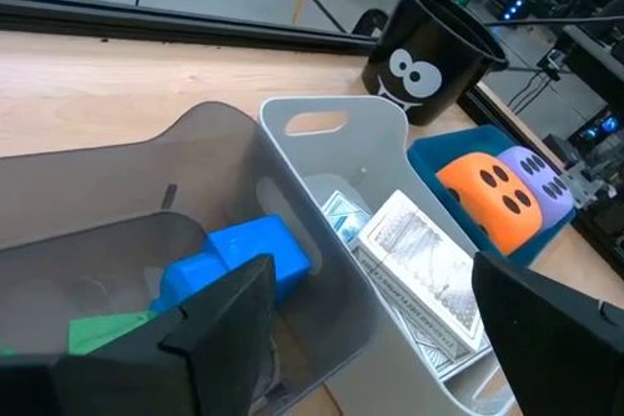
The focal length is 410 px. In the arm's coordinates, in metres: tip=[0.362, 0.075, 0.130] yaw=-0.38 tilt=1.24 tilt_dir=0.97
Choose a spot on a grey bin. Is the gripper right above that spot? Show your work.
Grey bin: at (63, 226)
Going straight down, the gripper lands at: (200, 415)
Gap right in the picture ≈ -0.092 m
Gap up in the picture ≈ 0.071 m
Picture right, in the arm's axes = (cos(yaw), sin(yaw)) = (cos(-0.38), sin(-0.38)) = (0.929, -0.371)
Picture up, in the arm's axes = (-sin(yaw), cos(yaw)) = (0.371, 0.929)
Move = gap right * picture right + gap up * picture up = -0.092 * (0.929, -0.371) + 0.071 * (0.371, 0.929) = (-0.059, 0.100) m
New position = tip + move = (0.362, 0.075) + (-0.059, 0.100) = (0.303, 0.175) m
Length of the move = sqrt((-0.059)^2 + 0.100^2) = 0.116 m
Lined up (within 0.02 m)? 0.116 >= 0.02, so no
